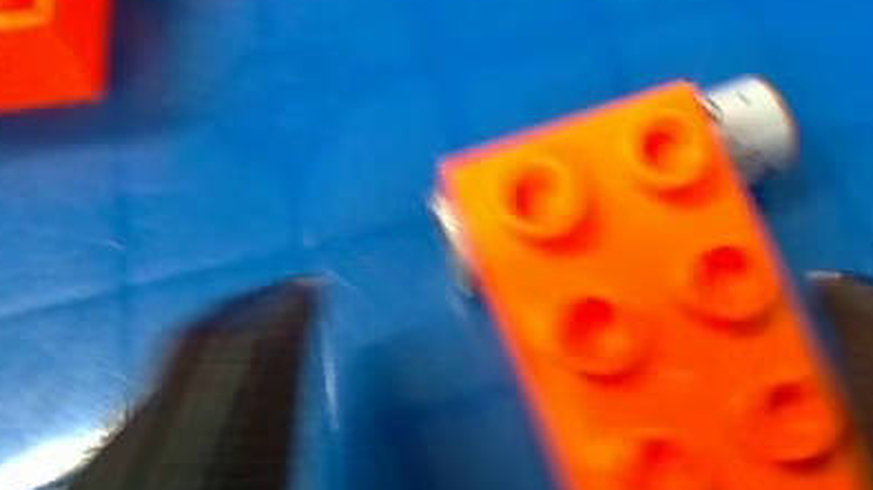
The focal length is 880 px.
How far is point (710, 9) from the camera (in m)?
0.134
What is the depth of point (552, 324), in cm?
9.4
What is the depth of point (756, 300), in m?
0.095
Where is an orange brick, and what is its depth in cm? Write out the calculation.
Pixel: (668, 382)
Edge pixels: (547, 443), (811, 333)
Span in pixels = √((811 - 547)² + (443 - 333)²) = 286 px
True span ≈ 3.1 cm
Depth = focal length · true span / span in pixels = 880 · 3.1 / 286 = 9.5 cm
